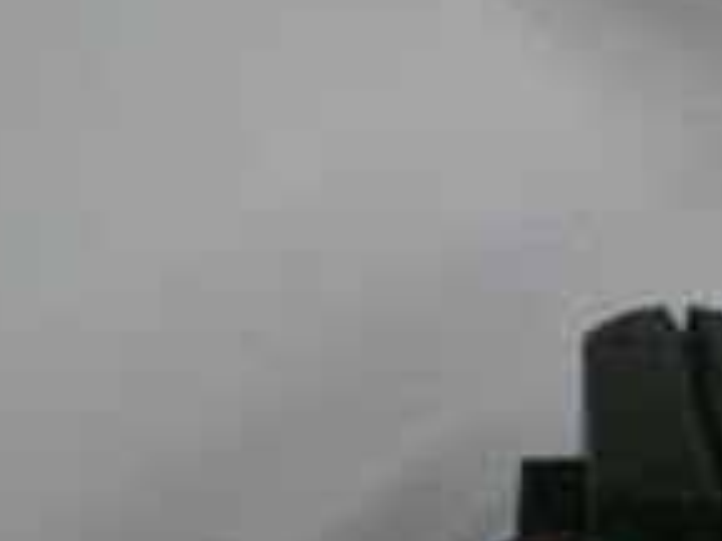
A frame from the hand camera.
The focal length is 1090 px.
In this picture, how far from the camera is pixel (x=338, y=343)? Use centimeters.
Pixel (x=338, y=343) sits about 17.1 centimeters away.

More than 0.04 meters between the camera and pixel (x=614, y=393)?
Yes.

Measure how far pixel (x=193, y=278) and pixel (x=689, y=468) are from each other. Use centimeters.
roughly 11.6 centimeters

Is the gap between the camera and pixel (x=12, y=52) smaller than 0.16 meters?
No.

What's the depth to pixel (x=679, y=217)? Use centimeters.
Maybe 18.1 centimeters.

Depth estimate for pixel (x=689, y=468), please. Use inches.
I'd estimate 3.0 inches.

